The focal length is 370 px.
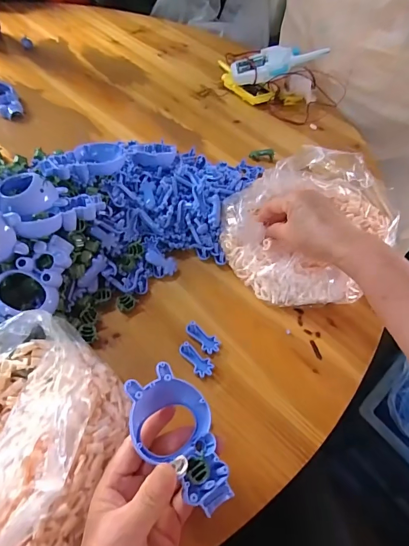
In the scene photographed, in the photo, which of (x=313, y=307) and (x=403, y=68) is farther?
(x=403, y=68)

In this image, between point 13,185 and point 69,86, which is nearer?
point 13,185

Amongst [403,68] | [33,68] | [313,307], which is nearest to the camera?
[313,307]

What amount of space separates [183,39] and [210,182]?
1.982 feet

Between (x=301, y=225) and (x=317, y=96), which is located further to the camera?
(x=317, y=96)

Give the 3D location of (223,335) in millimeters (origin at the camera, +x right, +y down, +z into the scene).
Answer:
(21, 66, 387)

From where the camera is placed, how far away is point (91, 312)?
376 millimetres

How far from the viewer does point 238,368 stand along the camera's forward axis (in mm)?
365

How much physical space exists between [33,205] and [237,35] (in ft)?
2.943

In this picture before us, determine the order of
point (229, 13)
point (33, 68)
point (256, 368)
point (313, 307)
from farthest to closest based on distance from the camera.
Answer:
point (229, 13) → point (33, 68) → point (313, 307) → point (256, 368)

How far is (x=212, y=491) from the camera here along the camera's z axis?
0.251 m

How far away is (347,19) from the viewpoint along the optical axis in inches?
25.57

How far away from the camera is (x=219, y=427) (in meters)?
0.329

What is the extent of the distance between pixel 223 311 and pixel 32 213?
0.220m

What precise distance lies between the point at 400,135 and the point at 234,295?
1.643ft

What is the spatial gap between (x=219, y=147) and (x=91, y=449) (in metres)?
0.473

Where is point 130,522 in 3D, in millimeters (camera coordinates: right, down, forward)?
(-47, 158, 231)

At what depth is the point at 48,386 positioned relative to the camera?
0.308m

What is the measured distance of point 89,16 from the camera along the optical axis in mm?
905

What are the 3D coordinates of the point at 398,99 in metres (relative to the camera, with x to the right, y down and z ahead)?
(0.346, -0.309, 0.652)

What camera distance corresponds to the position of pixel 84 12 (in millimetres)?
917

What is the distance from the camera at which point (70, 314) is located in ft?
1.208

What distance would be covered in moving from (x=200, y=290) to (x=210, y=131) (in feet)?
1.066
